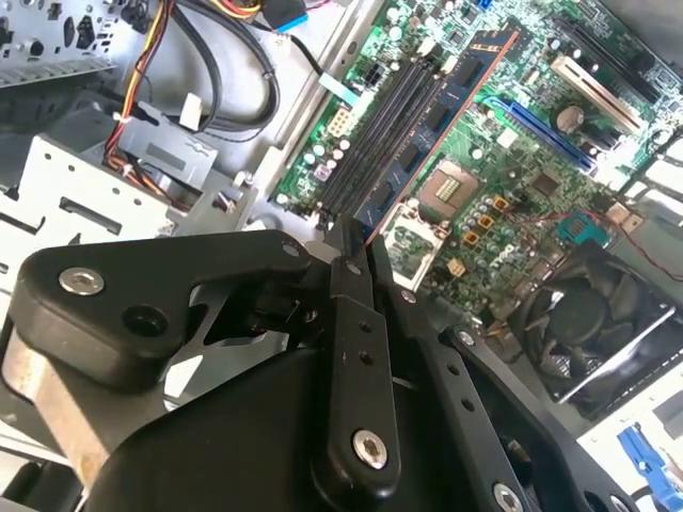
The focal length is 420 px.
**Camera distance of the ram @ (439, 118) (m)? Roughly is fine. Number only.**
0.15

**Are the camera and the green motherboard @ (502, 213) less than 0.1 m apart? Write 1 for yes and 0 for no.**
0

**Checking: how far is the surface at (568, 185) from my camera right now (m)? Roughly is fine. Number only.**
0.35

**So is the surface at (622, 232) further from the camera than 0.2 m, would you say? Write 1 for yes and 0 for no.**
1

**How far back from the lens is the surface at (125, 49) (m)? Roughly is fine. Number only.**
0.30

